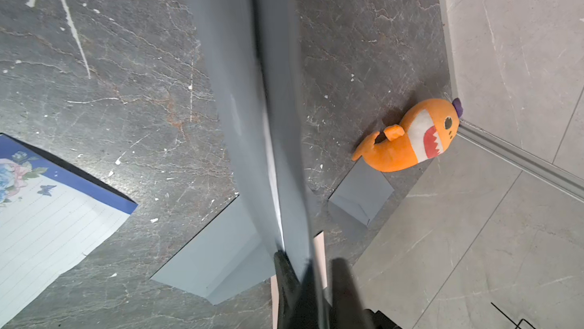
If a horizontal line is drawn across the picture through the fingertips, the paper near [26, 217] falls above it.
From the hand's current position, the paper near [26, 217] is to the left.
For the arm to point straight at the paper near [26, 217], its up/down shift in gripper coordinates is 8.2 centimetres down.
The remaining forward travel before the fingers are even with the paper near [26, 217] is 11.0 centimetres.
